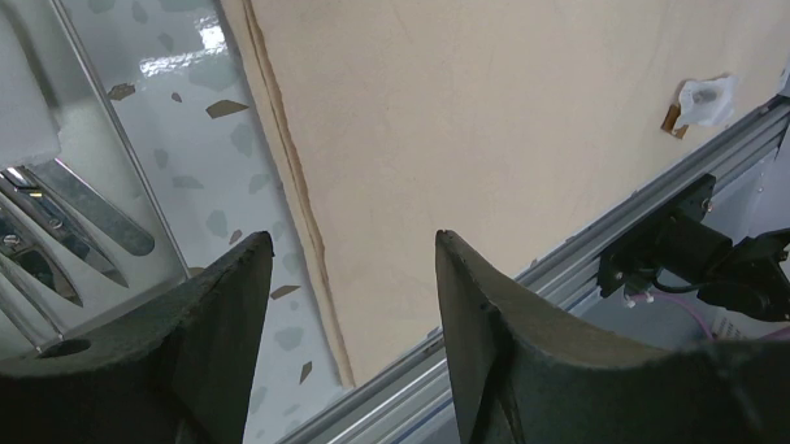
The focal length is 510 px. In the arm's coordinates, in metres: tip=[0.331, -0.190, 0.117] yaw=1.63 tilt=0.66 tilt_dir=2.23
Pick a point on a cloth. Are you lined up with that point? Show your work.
Cloth: at (5, 122)
Spot straight below the gripper: (233, 113)
Offset right in the image ≈ -0.080 m
Offset up in the image ≈ 0.021 m
Image right, in the arm's axes = (cos(yaw), sin(yaw)) = (cos(1.63), sin(1.63)) = (-0.059, 0.998)
Image up, in the arm's axes = (-sin(yaw), cos(yaw)) = (-0.998, -0.059)
Move = offset right × image right + offset up × image up = -0.080 × (-0.059, 0.998) + 0.021 × (-0.998, -0.059) = (-0.016, -0.081) m
Target = tip + move = (0.331, -0.190) + (-0.016, -0.081) = (0.315, -0.271) m
Distance to move = √((-0.016)² + (-0.081)²) = 0.083 m
Lined up (within 0.02 m)? 0.083 ≥ 0.02, so no
